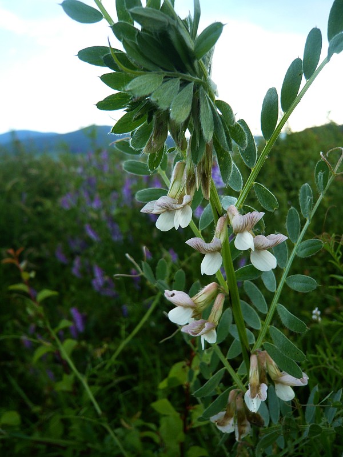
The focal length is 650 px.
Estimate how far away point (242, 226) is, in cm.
20.2
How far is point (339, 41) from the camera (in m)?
0.203
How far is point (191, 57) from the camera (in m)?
0.191
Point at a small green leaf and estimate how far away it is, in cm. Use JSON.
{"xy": [291, 84], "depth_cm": 21.0}
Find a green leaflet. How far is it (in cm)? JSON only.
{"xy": [269, 113], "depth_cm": 21.3}
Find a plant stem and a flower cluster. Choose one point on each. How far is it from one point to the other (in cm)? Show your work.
Plant stem: pixel (286, 272), depth ≈ 23.8 cm
Flower cluster: pixel (261, 381), depth ≈ 21.8 cm
Difference across the image ≈ 3.7 cm
Depth difference = 23.8 - 21.8 = 2.0 cm
Straight-line distance = √(difference across the image² + depth difference²) = √(3.7² + 2.0²) = 4.2 cm
